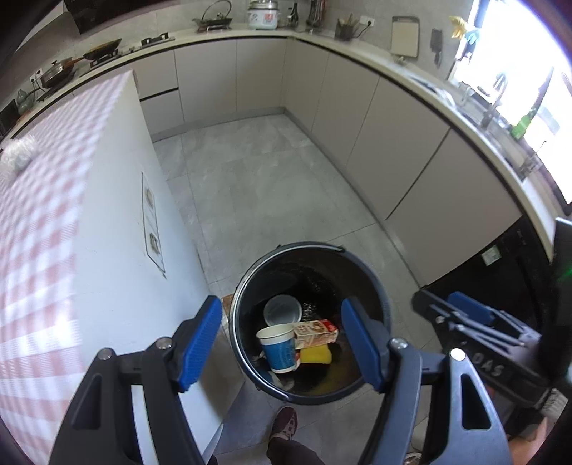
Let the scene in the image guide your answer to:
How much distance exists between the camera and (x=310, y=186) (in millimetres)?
1347

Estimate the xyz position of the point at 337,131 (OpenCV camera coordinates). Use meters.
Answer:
(0.376, -0.722, 1.249)

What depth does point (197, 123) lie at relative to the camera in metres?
1.521

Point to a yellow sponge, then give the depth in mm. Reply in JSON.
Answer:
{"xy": [316, 354], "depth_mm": 405}

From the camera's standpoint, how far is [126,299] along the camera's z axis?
0.157 m

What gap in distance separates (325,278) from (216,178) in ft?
3.706

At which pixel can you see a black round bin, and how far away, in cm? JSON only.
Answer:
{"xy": [377, 282], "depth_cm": 32.4}

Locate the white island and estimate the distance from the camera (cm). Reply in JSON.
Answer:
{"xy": [117, 250], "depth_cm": 17.1}

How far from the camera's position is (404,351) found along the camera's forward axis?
6.5 centimetres

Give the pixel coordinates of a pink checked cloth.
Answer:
[31, 221]

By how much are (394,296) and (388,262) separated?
203 mm

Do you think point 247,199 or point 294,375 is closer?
point 294,375

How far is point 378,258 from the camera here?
1.138m

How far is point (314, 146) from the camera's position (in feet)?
5.130

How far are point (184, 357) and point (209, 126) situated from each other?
6.322 ft

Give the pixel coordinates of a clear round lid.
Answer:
(282, 310)

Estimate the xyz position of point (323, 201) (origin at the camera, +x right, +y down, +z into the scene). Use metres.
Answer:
(0.271, -0.257, 1.295)

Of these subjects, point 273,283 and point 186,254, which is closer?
point 273,283

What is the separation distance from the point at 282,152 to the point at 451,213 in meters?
1.178

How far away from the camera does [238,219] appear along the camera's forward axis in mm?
1176

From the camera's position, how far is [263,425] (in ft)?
2.265

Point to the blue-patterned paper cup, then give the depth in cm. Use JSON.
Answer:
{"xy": [281, 346], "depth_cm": 36.9}
